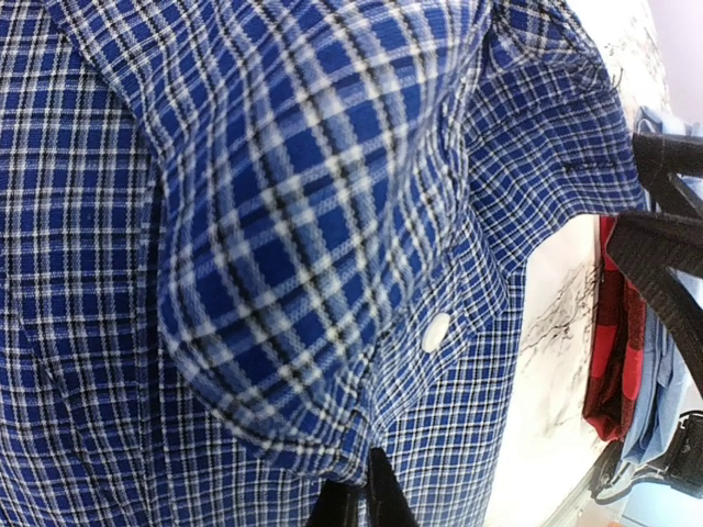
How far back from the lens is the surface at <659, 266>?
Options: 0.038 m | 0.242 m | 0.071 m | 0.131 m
0.071 m

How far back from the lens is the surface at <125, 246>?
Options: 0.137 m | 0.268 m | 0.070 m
0.070 m

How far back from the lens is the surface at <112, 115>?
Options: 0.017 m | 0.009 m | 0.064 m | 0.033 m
0.064 m

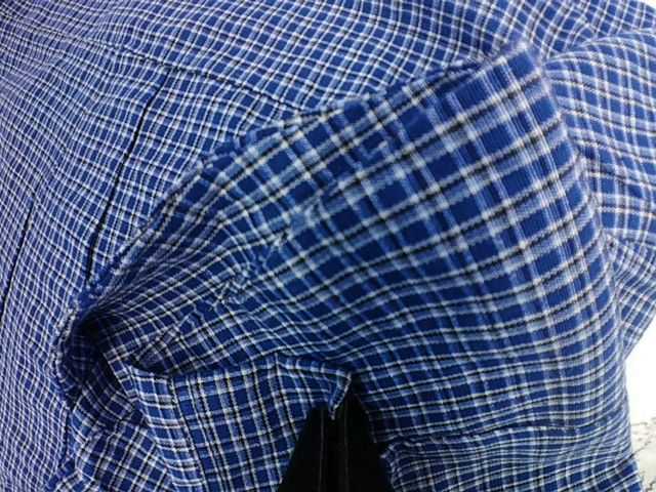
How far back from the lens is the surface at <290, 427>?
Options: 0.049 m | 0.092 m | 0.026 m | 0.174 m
0.092 m

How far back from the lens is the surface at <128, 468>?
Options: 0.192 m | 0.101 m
0.101 m

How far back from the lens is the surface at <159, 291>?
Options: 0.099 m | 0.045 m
0.099 m

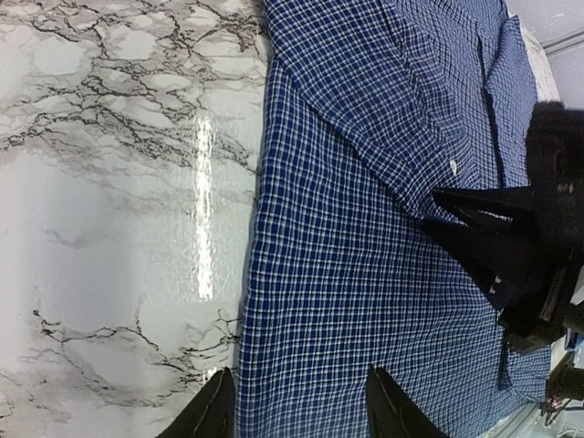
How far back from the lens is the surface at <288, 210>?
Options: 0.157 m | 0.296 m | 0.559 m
0.157 m

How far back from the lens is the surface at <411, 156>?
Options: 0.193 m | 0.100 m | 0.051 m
0.193 m

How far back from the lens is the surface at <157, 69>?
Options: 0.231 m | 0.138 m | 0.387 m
0.138 m

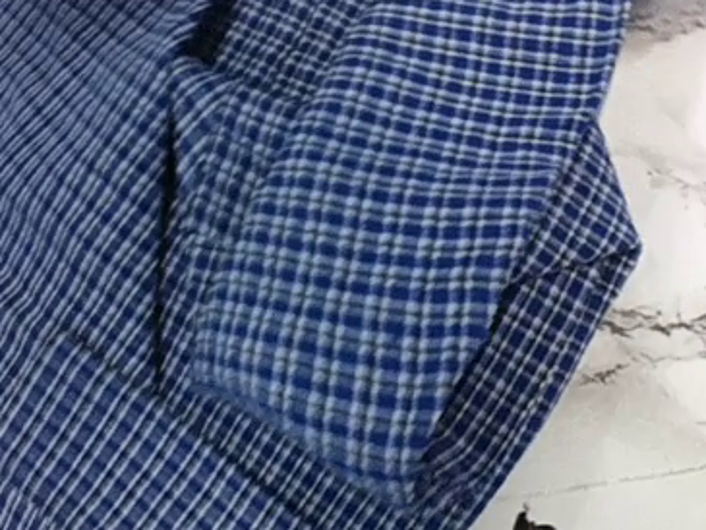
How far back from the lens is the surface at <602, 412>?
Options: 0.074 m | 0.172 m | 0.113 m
0.172 m

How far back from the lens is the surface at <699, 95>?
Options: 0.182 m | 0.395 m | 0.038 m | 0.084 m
0.182 m

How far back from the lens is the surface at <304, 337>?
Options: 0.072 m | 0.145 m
0.145 m

